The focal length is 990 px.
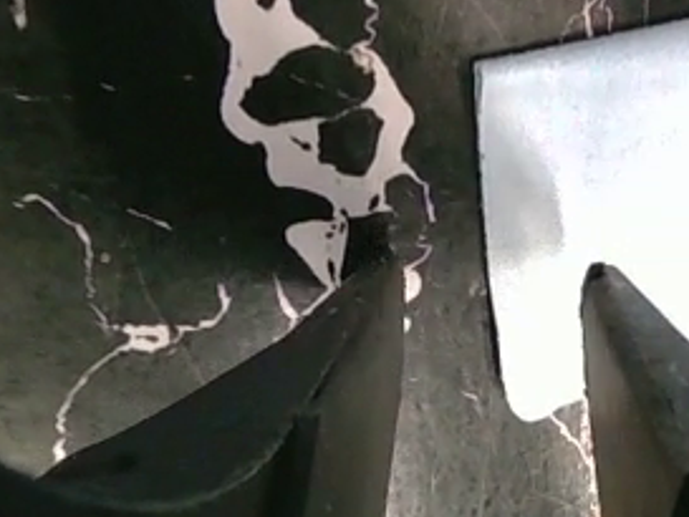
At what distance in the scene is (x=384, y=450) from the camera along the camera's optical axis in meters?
0.145

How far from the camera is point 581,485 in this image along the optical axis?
194 mm

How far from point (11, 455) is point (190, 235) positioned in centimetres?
4.2

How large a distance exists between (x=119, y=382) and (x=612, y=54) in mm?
87

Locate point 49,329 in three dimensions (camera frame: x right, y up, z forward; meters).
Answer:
(-0.039, -0.009, 0.143)

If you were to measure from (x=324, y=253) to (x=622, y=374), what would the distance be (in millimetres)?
53

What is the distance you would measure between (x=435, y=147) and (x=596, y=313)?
0.034 metres

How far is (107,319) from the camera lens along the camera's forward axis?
14.5cm

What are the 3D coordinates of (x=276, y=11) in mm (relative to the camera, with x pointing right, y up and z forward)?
(-9, 32, 127)

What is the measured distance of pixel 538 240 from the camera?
0.159 m

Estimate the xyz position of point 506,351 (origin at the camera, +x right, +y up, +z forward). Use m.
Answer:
(0.028, -0.016, 0.169)

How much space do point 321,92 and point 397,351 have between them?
0.144 feet

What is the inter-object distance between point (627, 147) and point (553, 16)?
0.092ft

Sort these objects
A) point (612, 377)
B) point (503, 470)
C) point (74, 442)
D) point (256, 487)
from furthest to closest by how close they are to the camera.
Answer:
1. point (503, 470)
2. point (74, 442)
3. point (612, 377)
4. point (256, 487)

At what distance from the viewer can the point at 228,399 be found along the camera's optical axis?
0.311 ft

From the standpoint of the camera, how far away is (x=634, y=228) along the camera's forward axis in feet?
0.534

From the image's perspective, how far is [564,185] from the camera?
15.4cm

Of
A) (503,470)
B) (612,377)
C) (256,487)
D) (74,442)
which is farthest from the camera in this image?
(503,470)

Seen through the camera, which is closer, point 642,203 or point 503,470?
point 642,203

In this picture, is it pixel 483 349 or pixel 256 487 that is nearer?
pixel 256 487

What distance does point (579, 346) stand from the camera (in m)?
0.174

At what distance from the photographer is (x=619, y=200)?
0.159 metres
